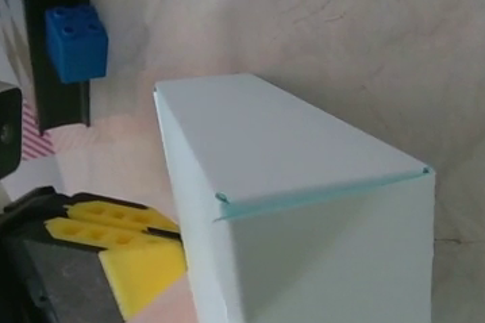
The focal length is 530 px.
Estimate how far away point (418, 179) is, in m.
0.098
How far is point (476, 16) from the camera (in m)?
0.132
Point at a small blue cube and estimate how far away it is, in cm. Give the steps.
Position in the image: (76, 29)
Opposite edges: (74, 7), (79, 81)
Size in the image = sqrt((79 - 74)^2 + (81 - 7)^2) = 74 px
Physical size: about 4.9 cm
Depth = focal length * physical size / size in the image = 530 * 4.9 / 74 = 35.1 cm
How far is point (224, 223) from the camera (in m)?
0.087
